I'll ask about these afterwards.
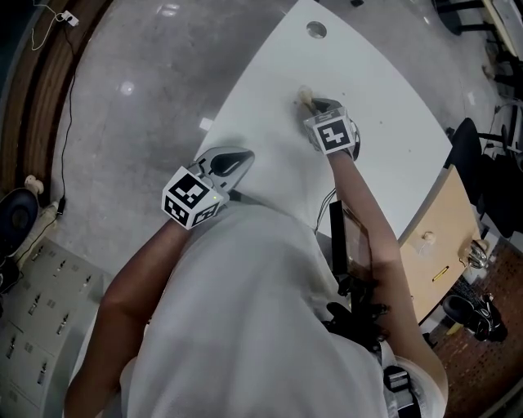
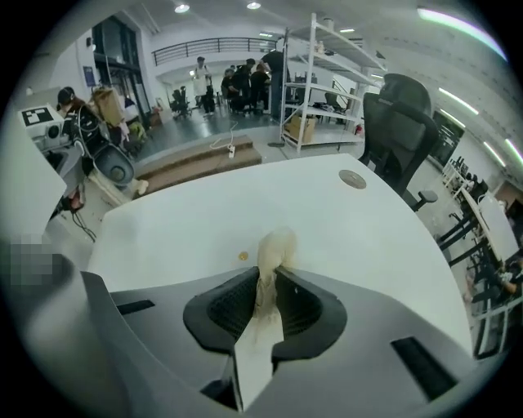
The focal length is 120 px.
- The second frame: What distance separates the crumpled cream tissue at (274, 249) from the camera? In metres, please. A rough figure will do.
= 0.11
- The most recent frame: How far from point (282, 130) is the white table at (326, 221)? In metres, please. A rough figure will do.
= 2.39
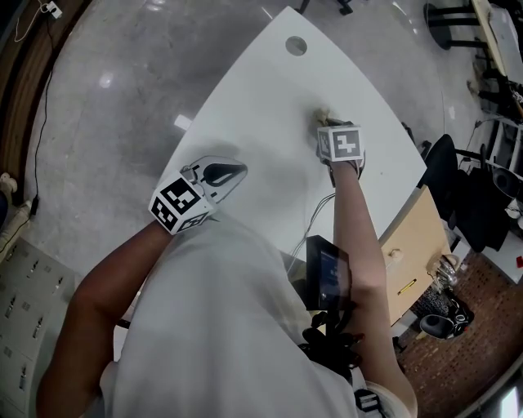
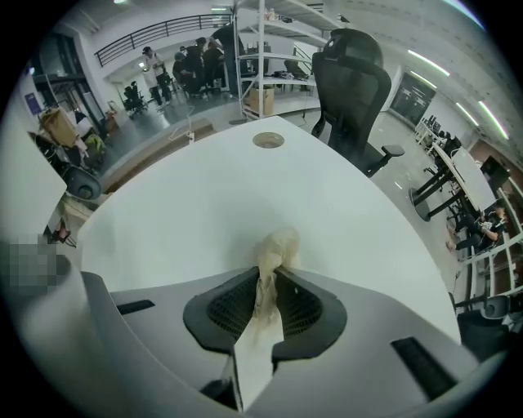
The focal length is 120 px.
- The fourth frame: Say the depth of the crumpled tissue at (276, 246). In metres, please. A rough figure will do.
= 0.11
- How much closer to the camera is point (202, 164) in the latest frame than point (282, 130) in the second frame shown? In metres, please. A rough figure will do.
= 1.85
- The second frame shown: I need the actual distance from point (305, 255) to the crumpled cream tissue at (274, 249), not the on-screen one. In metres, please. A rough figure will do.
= 0.04
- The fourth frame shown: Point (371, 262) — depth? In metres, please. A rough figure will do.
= 0.11
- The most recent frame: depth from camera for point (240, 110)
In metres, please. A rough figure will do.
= 1.83
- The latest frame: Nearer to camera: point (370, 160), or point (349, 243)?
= point (349, 243)
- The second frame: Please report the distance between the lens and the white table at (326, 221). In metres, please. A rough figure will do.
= 0.15
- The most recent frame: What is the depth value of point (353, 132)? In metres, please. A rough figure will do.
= 0.48
